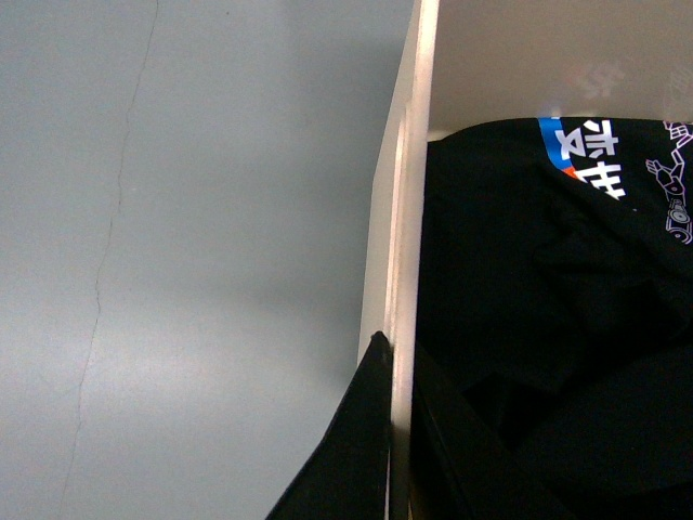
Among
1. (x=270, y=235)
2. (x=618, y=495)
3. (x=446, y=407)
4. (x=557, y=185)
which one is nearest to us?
(x=446, y=407)

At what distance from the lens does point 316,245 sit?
28.1 cm

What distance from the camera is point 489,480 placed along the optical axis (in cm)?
6.0

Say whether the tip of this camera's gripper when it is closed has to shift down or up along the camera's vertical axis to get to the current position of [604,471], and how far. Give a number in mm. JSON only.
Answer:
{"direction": "down", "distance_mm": 81}

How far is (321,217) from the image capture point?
284 mm

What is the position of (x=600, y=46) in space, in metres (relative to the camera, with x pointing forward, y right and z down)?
(0.187, 0.111, -0.096)

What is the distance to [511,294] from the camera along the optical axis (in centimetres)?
24.0

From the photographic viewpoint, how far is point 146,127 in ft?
0.966

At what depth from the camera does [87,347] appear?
27.0cm

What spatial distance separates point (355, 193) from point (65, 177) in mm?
196

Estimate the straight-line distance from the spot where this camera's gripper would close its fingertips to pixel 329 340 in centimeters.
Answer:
17.3

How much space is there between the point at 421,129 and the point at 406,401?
48 millimetres

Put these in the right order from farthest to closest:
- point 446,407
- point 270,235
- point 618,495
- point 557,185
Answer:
point 270,235, point 557,185, point 618,495, point 446,407

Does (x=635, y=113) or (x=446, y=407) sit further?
(x=635, y=113)

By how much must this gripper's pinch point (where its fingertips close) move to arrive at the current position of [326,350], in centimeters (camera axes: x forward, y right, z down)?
(16.8, -2.3, 3.4)

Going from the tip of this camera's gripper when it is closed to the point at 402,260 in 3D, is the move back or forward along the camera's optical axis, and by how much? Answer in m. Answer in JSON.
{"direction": "back", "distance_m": 0.025}

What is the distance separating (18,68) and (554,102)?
35.4 centimetres

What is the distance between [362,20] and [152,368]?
0.910 ft

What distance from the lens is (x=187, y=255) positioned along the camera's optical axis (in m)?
0.280

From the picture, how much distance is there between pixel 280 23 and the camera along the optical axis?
30.8cm

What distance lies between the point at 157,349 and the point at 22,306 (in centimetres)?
9.3

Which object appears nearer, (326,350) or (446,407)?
(446,407)

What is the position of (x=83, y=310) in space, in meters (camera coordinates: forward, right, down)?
(0.274, -0.168, 0.028)

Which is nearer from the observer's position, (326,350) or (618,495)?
(618,495)

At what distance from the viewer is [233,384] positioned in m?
0.267

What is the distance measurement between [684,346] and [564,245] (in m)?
0.077

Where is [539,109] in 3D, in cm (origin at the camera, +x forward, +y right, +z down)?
(24.1, 10.8, -8.8)
